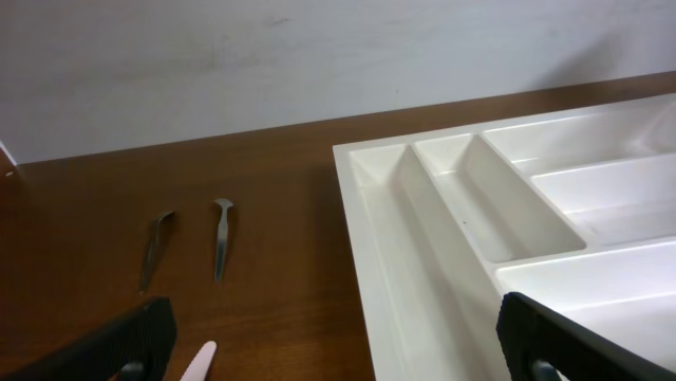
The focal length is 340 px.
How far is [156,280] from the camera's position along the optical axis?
1.097ft

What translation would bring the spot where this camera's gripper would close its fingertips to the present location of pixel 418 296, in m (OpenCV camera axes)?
(0.069, 0.056, 0.197)

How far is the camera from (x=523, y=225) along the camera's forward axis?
0.335m

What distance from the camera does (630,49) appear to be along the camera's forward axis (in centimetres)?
58.9

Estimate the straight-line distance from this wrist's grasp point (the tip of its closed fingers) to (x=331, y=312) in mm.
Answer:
201

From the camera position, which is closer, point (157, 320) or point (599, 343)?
point (599, 343)

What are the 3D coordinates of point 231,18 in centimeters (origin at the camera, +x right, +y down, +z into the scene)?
(-15.9, -25.5, 50.3)

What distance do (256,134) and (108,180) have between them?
234mm

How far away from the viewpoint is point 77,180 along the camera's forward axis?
0.527m

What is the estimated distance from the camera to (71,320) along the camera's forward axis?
1.002 feet

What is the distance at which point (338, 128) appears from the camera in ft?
1.885

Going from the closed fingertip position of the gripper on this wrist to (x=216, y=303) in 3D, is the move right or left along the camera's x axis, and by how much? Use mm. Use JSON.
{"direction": "left", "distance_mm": 109}

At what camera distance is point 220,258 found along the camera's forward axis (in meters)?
0.349

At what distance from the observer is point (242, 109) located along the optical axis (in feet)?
1.904

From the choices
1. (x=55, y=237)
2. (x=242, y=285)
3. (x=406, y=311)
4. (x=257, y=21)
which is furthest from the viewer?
(x=257, y=21)

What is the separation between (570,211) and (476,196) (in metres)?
0.093

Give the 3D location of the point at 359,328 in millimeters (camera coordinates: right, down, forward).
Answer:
(16, 108, 269)

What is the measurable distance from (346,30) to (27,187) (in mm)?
551

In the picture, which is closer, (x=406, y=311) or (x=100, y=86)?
(x=406, y=311)

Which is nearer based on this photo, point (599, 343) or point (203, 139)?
point (599, 343)

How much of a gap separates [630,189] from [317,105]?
440 mm

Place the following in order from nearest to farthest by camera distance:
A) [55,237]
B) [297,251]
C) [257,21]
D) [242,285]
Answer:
[242,285] → [297,251] → [55,237] → [257,21]

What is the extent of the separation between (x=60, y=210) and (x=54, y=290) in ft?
0.557

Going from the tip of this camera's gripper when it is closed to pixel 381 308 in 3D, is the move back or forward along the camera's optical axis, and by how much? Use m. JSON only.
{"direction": "forward", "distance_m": 0.132}

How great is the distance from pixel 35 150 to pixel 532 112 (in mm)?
829

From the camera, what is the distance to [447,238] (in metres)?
0.313

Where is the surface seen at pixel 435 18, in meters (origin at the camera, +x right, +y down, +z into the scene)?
(0.150, -0.271, 0.534)
